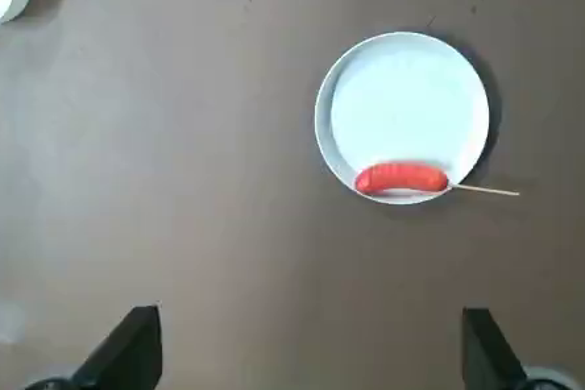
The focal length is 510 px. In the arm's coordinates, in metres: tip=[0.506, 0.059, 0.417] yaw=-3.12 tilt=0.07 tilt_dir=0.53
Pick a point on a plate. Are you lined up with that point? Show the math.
Plate: pixel (401, 98)
Where the gripper would land: (359, 127)
Offset right in the image ≈ 0.045 m
Offset up in the image ≈ 0.032 m
Image right, in the arm's axes = (cos(yaw), sin(yaw)) = (cos(-3.12), sin(-3.12)) = (-1.000, -0.022)
Image up, in the arm's axes = (-sin(yaw), cos(yaw)) = (0.022, -1.000)
Move = offset right · image right + offset up · image up = 0.045 · (-1.000, -0.022) + 0.032 · (0.022, -1.000) = (-0.044, -0.033) m
New position = tip + move = (0.506, 0.059) + (-0.044, -0.033) = (0.462, 0.026) m
Distance to move = √((-0.044)² + (-0.033)²) = 0.055 m
Lined up (within 0.02 m)? 0.055 ≥ 0.02, so no
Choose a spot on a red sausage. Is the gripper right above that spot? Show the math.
Red sausage: pixel (384, 177)
Where the gripper would land: (359, 127)
Offset right in the image ≈ 0.027 m
Offset up in the image ≈ -0.050 m
Image right, in the arm's axes = (cos(yaw), sin(yaw)) = (cos(-3.12), sin(-3.12)) = (-1.000, -0.022)
Image up, in the arm's axes = (-sin(yaw), cos(yaw)) = (0.022, -1.000)
Move = offset right · image right + offset up · image up = 0.027 · (-1.000, -0.022) + (-0.050) · (0.022, -1.000) = (-0.028, 0.049) m
New position = tip + move = (0.506, 0.059) + (-0.028, 0.049) = (0.478, 0.108) m
Distance to move = √((-0.028)² + 0.049²) = 0.056 m
Lined up (within 0.02 m)? 0.056 ≥ 0.02, so no
